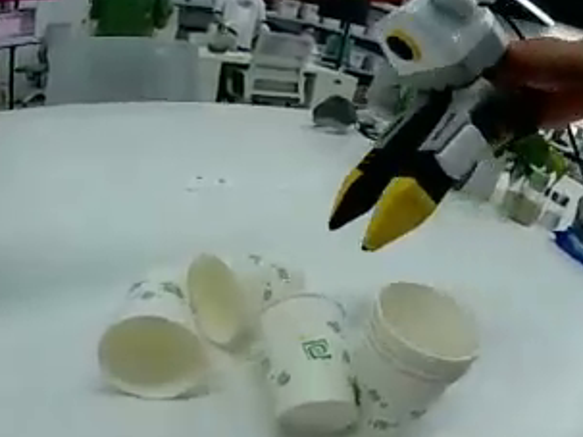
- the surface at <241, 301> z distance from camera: 29.7 centimetres
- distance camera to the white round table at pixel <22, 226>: 42.0 centimetres
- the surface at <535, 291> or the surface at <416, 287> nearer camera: The surface at <416, 287>
